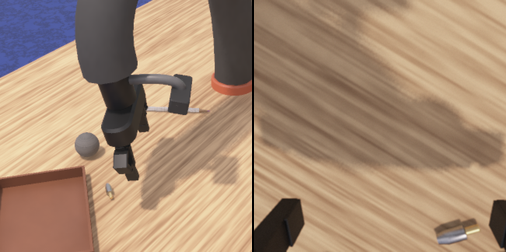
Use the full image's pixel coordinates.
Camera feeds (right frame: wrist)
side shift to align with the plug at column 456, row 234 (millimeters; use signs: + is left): -43
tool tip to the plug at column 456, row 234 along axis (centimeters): 3
